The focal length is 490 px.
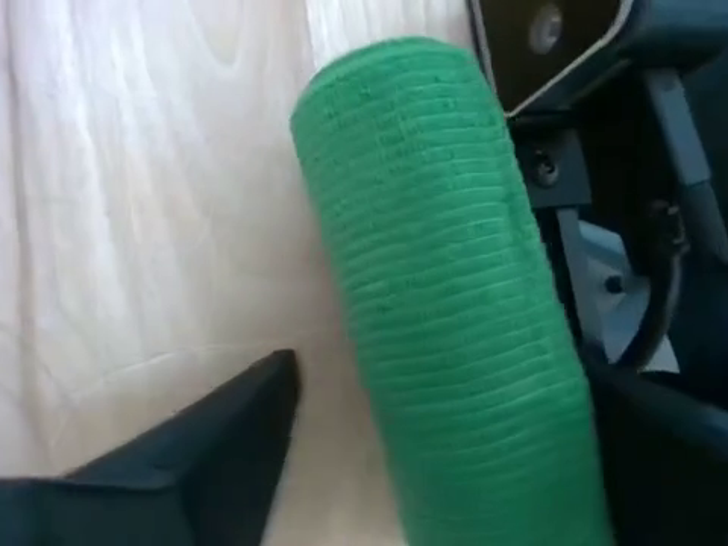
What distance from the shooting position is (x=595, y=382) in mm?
87

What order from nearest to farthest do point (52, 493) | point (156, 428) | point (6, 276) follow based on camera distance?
point (52, 493)
point (156, 428)
point (6, 276)

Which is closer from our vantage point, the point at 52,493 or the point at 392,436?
the point at 52,493

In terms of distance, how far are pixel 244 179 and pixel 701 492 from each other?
0.327 feet

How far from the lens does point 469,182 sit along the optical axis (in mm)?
81

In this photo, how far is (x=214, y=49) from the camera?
115 millimetres

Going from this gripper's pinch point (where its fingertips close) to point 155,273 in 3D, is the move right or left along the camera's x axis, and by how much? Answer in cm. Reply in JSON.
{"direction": "left", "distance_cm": 5.7}

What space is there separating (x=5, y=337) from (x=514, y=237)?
99 millimetres

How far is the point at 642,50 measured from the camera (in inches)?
3.47

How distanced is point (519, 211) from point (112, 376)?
0.085 meters

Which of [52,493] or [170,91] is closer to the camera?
[52,493]

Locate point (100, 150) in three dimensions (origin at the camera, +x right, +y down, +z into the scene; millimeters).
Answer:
(-56, -26, 106)

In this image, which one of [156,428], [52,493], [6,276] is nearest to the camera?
[52,493]

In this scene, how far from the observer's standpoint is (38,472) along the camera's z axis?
9.5cm

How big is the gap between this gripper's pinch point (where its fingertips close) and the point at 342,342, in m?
0.018

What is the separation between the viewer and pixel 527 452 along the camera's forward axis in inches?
3.09

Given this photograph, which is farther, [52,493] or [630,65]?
[630,65]

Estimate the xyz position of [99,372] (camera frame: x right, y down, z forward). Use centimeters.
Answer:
(-5.4, 2.0, 10.0)

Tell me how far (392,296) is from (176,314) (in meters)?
0.050

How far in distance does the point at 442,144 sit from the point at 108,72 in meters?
0.078

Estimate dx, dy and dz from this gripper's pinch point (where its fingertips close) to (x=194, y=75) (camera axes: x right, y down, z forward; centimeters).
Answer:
(-5.1, -6.5, 0.4)

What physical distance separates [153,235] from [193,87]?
0.035 m

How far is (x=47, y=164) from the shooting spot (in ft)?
0.341

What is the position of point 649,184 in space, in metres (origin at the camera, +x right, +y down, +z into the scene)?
(0.060, -0.019, 0.102)

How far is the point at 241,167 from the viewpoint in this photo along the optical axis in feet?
0.367

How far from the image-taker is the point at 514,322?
0.080 metres
